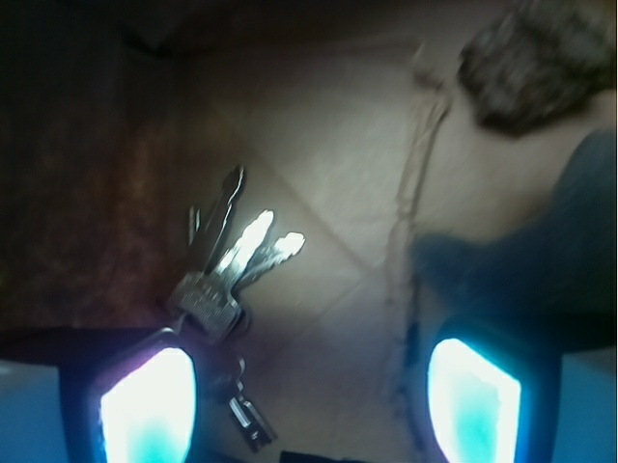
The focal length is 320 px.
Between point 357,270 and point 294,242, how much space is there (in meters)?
0.023

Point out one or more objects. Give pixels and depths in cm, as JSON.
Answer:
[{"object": "smaller key", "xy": [249, 416], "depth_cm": 11.7}, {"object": "silver keys", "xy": [233, 255], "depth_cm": 11.5}]

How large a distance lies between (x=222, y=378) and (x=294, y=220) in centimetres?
6.6

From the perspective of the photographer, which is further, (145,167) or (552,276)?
(145,167)

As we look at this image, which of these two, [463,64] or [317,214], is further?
[317,214]

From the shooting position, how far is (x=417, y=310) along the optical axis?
96 mm

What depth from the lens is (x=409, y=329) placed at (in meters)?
0.097

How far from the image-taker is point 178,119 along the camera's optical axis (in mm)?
118

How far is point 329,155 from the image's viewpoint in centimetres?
10.2

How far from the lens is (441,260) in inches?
3.68

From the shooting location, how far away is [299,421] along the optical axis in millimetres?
111

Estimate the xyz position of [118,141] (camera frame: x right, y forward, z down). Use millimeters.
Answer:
(-59, 104, -32)

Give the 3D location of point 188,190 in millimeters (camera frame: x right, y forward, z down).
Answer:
(-39, 119, -17)

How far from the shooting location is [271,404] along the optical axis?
11.4 centimetres

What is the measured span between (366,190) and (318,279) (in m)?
0.033

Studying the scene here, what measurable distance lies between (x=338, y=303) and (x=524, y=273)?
0.055 metres

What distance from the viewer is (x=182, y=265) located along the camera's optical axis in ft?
0.395
